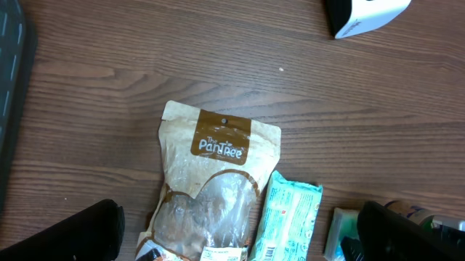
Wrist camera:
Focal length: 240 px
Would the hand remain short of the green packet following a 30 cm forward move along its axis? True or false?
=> False.
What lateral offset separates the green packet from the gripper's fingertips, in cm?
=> Right: 7.7 cm.
